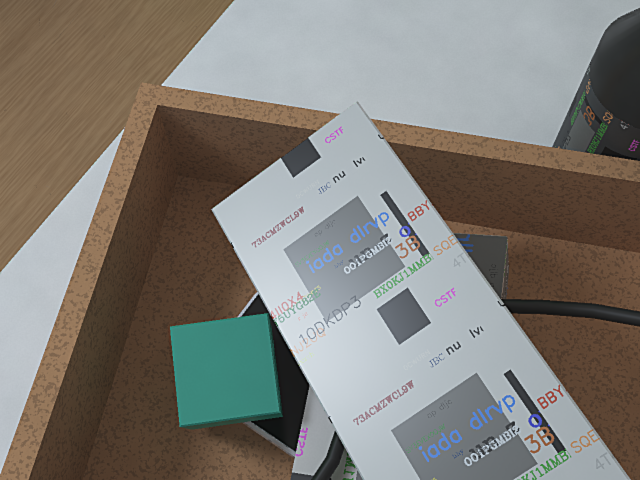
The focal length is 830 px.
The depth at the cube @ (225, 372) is 38.8 cm.
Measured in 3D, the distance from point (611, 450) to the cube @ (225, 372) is 20.4 cm.
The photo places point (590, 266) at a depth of 47.6 cm.
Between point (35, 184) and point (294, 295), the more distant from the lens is point (35, 184).
